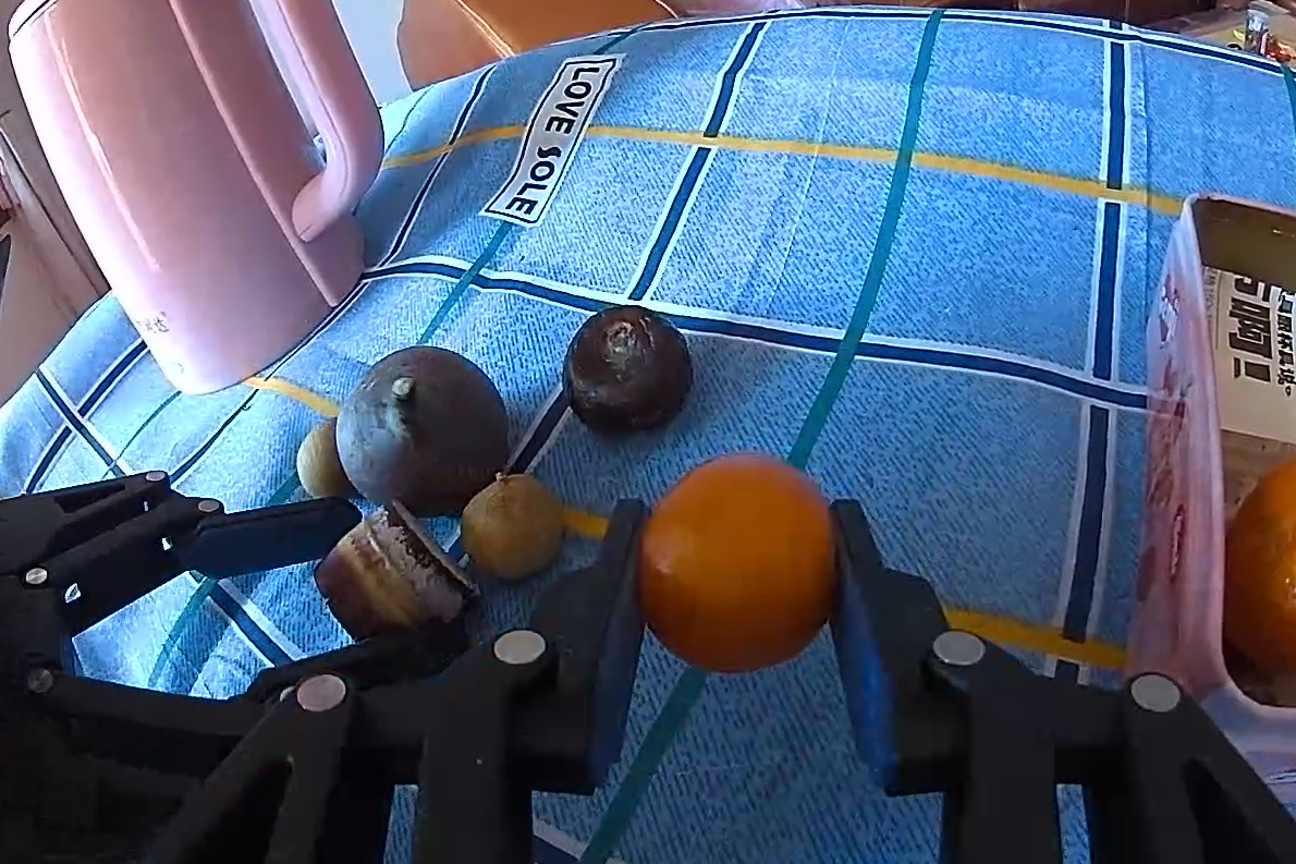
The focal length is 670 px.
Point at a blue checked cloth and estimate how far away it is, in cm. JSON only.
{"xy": [901, 228], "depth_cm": 22.1}
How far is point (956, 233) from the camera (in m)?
0.215
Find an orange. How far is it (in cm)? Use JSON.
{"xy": [737, 567], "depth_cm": 9.6}
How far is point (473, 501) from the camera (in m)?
0.156
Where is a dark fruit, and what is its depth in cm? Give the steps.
Pixel: (628, 365)
Edges: (563, 376), (691, 360)
Apparent size = √((691 - 563)² + (376 - 360)²) = 129 px
Actual size ≈ 3.7 cm
Depth = focal length · actual size / apparent size = 670 · 3.7 / 129 = 19.2 cm
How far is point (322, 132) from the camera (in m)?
0.224
